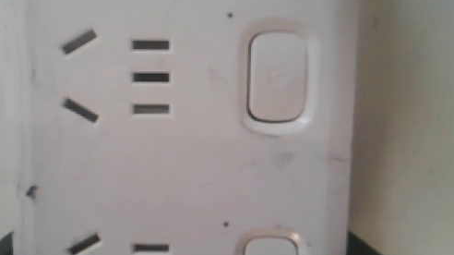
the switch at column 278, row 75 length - 17 mm
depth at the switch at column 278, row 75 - 84 mm
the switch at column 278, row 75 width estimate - 10 mm
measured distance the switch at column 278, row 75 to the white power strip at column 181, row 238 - 37 mm
